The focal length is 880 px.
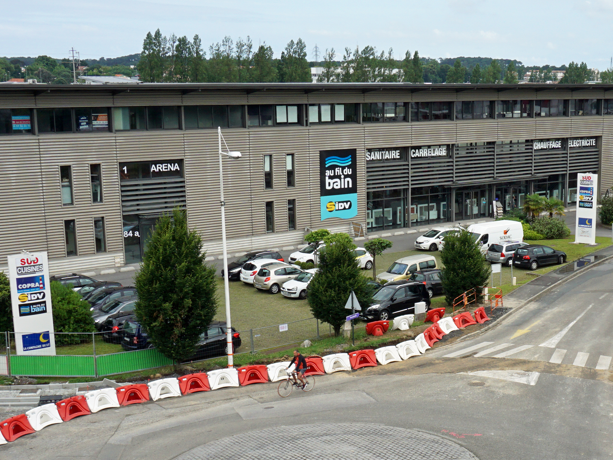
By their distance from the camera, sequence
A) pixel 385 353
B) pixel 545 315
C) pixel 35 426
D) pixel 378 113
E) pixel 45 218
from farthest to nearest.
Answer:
pixel 378 113 > pixel 45 218 > pixel 545 315 > pixel 385 353 > pixel 35 426

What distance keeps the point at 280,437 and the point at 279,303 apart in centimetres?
1764

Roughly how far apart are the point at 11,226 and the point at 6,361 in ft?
50.3

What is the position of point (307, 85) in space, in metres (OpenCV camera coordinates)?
(0.20, -8.64, 54.70)

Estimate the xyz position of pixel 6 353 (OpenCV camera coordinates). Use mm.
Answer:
(-10631, 4504, 33543)

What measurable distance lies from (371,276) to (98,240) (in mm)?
14799

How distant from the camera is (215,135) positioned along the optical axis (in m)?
52.5

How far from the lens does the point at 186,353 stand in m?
31.2

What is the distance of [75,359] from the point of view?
3216 centimetres

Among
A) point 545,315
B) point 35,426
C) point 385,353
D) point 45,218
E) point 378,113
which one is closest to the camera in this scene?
point 35,426

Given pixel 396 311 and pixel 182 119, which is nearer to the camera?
pixel 396 311

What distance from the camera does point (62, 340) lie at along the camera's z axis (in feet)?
118

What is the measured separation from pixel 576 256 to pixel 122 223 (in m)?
25.7

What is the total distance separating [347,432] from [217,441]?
3549mm

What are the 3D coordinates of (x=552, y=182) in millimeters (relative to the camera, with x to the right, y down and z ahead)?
(18961, -3790, 66769)

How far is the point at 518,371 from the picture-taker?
29.9 metres

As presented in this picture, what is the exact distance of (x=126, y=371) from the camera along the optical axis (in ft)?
105

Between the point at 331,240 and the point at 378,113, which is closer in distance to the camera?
the point at 331,240

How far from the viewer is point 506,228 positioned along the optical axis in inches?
2028

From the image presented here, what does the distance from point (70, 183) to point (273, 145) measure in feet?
39.0

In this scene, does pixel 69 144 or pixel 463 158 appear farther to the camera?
pixel 463 158

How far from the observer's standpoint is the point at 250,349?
34.1 meters

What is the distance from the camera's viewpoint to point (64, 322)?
36.0 m
